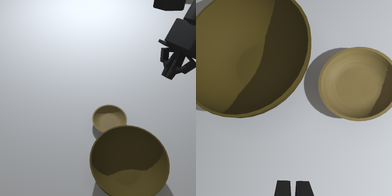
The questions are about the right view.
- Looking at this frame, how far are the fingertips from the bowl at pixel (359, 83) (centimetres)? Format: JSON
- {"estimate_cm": 17.7}
